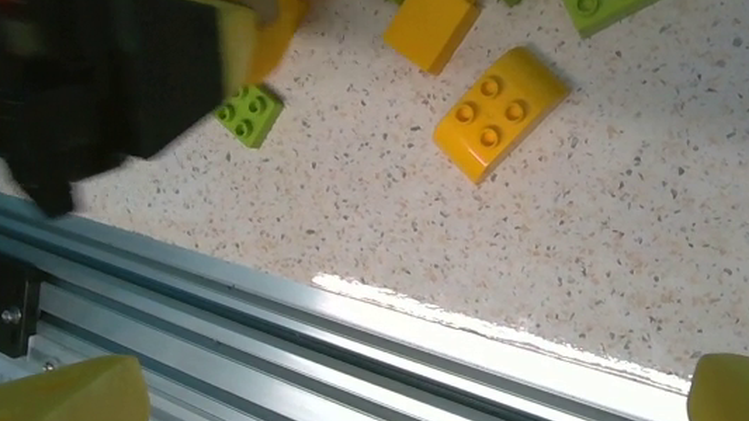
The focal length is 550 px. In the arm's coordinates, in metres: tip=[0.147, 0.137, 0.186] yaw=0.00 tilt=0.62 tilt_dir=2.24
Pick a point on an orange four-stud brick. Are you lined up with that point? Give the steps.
Orange four-stud brick: at (500, 111)
Going straight down, the gripper lands at: (567, 256)
Gap right in the picture: about -0.026 m
Gap up in the picture: about 0.067 m
Picture right, in the arm's axes = (cos(yaw), sin(yaw)) = (cos(0.00), sin(0.00)) = (1.000, 0.000)
Picture up, in the arm's axes = (-sin(yaw), cos(yaw)) = (0.000, 1.000)
Move = gap right * picture right + gap up * picture up = -0.026 * (1.000, 0.000) + 0.067 * (0.000, 1.000) = (-0.026, 0.067) m
Target = tip + move = (0.147, 0.137) + (-0.026, 0.067) = (0.121, 0.204) m
Distance to move = sqrt((-0.026)^2 + 0.067^2) = 0.072 m
Lined up (within 0.02 m)? 0.072 >= 0.02, so no
